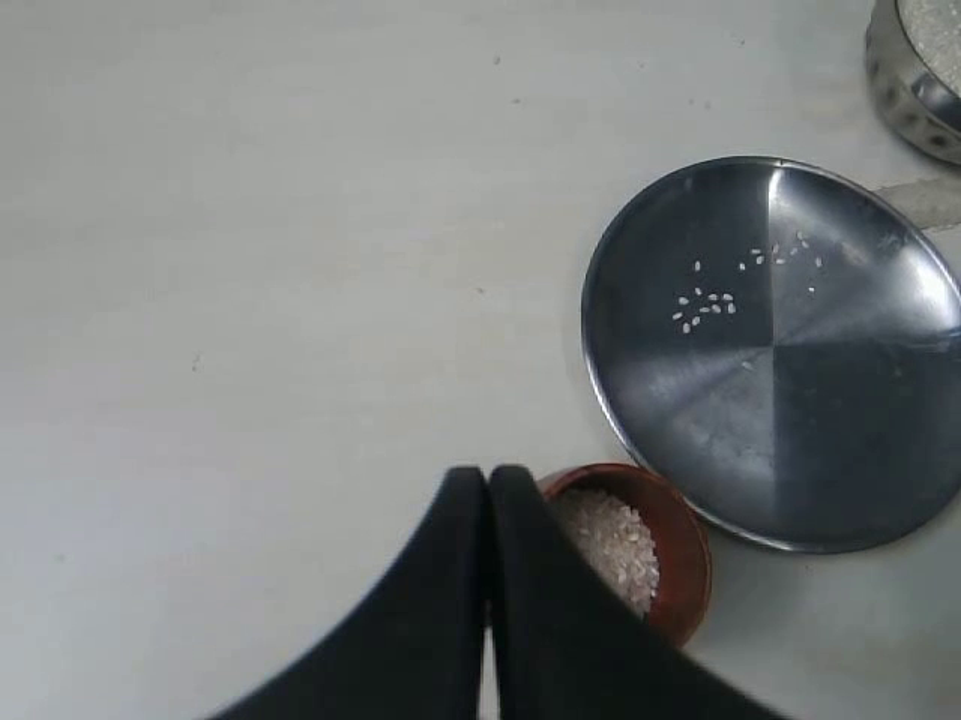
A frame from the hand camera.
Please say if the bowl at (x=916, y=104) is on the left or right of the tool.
Looks like right.

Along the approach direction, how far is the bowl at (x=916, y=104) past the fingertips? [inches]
Looks like 12 inches.

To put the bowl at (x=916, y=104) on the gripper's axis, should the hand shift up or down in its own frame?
You'd move up.

